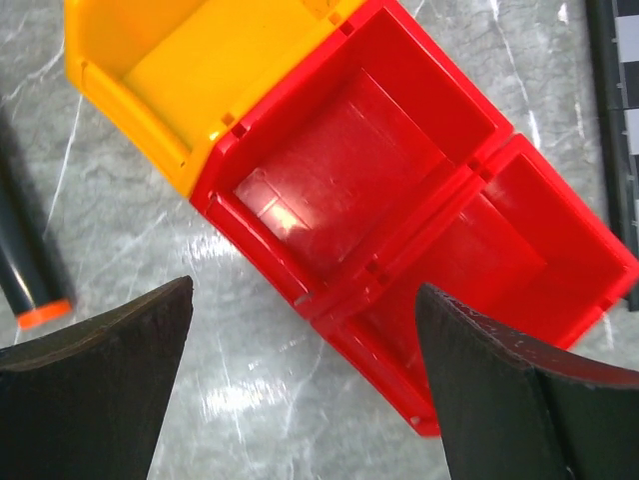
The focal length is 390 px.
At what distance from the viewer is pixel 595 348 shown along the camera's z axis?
32.2 cm

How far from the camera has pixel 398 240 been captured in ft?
0.765

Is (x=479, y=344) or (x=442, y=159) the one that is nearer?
(x=479, y=344)

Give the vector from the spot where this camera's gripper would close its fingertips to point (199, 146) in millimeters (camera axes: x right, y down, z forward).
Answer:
(-66, -76, 86)

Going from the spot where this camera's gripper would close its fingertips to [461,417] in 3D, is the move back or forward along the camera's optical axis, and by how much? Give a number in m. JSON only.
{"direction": "back", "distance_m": 0.049}

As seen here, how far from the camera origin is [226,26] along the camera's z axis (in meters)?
0.305

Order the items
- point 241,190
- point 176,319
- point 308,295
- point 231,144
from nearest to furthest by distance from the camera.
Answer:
point 176,319, point 231,144, point 308,295, point 241,190

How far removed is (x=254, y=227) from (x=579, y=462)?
225mm

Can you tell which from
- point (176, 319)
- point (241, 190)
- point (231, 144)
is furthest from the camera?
point (241, 190)

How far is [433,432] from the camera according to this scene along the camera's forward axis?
0.905 feet

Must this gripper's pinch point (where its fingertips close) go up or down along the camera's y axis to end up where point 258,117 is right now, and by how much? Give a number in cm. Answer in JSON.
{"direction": "up", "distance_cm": 9.1}

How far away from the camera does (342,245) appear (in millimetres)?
309

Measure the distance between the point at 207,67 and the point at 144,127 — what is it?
8.0cm

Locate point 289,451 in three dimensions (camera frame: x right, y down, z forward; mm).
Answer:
(-23, 165, 308)

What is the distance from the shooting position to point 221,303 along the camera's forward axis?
0.305m

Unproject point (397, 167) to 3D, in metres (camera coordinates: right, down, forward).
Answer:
(0.064, -0.060, 0.311)

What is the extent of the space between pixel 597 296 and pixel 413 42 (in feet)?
0.643

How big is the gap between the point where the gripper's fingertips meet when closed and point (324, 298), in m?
0.106

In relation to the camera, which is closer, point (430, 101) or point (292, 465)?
point (430, 101)

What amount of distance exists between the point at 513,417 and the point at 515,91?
12.49 inches

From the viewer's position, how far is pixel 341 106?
30.8 cm

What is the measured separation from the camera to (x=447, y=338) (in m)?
0.111

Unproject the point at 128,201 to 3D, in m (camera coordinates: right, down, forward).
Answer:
(-0.147, -0.032, 0.301)

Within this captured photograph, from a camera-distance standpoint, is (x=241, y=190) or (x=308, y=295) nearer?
(x=308, y=295)

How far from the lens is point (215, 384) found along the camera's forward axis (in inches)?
12.00

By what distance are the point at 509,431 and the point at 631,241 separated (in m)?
0.310

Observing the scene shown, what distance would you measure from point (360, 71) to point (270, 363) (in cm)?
24.1
